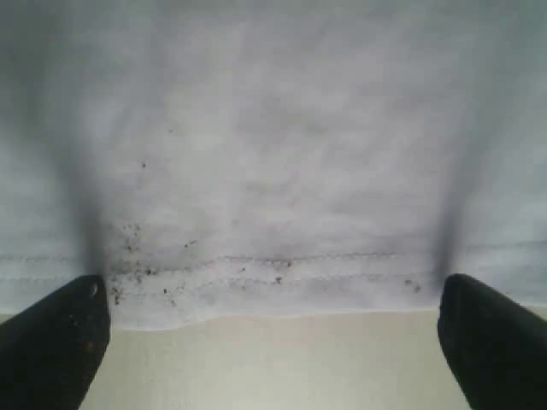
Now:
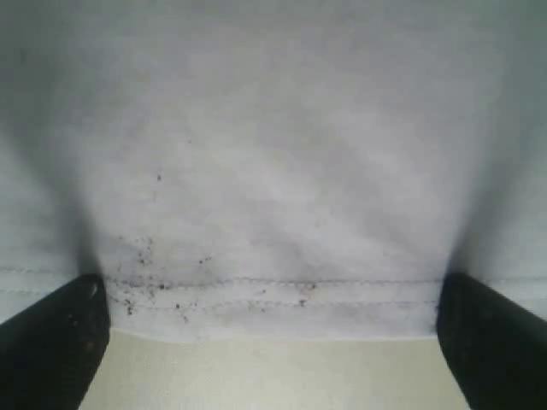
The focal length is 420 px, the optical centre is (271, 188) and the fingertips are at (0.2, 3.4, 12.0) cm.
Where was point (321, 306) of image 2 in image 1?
[296, 282]
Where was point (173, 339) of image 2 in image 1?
[161, 325]
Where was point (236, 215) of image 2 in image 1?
[218, 199]
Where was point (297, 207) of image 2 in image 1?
[278, 189]
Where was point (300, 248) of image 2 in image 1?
[280, 227]
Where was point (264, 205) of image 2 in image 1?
[245, 187]
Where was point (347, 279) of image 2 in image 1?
[321, 255]
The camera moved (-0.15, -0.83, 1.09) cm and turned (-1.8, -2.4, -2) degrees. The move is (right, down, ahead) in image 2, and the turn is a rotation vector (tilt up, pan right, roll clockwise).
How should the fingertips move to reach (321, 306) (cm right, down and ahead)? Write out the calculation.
In image 1: (296, 282)
Lens distortion: small
Without the rotation = (296, 282) rotated by (1.8, 2.4, 2) degrees = (310, 270)
Shift in y = 270 - 306 = -36 px
Pixels from centre = 270 - 188 = 82 px
Depth = (focal length * move down - pixels from centre * move ahead) / shift = (420 * (-0.83) - 82 * 1.09) / (-36) = (-348.6 - 89.38) / (-36) = -437.98 / (-36) = 12.2 cm
Right of the camera = (x - centre x) * depth / focal length = (321 - 271) * 12.2 / 420 = 1.5 cm
Down from the camera = (y - centre y) * depth / focal length = (306 - 188) * 12.2 / 420 = 3.4 cm
From the fingertips = (right, down, depth) - fingertips = (1.5, 3.4, 12.2) - (0.2, 3.4, 12.0) = (1.3, 0.0, 0.2) cm
Would closing now pinch that exact spot? yes
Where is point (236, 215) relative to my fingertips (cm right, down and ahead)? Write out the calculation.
In image 1: (218, 199)
Lens distortion: small
Without the rotation = (218, 199) rotated by (1.8, 2.4, 2) degrees = (236, 184)
Shift in y = 184 - 215 = -31 px
Pixels from centre = 184 - 188 = -4 px
Depth = (focal length * move down - pixels from centre * move ahead) / shift = (420 * (-0.83) - (-4) * 1.09) / (-31) = (-348.6 - (-4.36)) / (-31) = -344.24 / (-31) = 11.1 cm
Right of the camera = (x - centre x) * depth / focal length = (236 - 271) * 11.1 / 420 = -0.9 cm
Down from the camera = (y - centre y) * depth / focal length = (215 - 188) * 11.1 / 420 = 0.7 cm
From the fingertips = (right, down, depth) - fingertips = (-0.9, 0.7, 11.1) - (0.2, 3.4, 12.0) = (-1.1, -2.7, -0.9) cm
Would closing now pinch that exact spot? no
